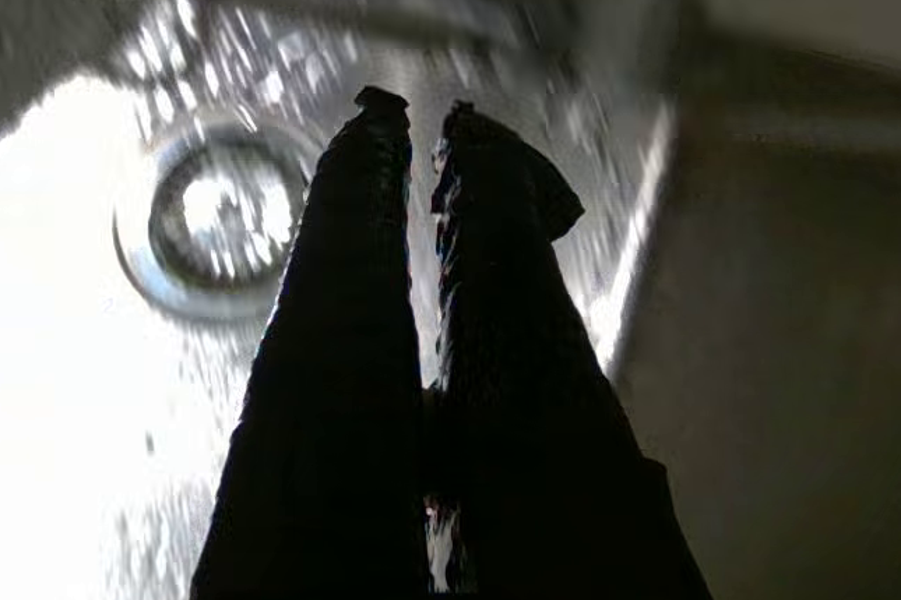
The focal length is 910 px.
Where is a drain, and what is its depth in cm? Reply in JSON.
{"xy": [214, 203], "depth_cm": 47.0}
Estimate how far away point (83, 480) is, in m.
0.48
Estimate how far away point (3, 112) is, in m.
0.44
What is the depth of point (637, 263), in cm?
48.0
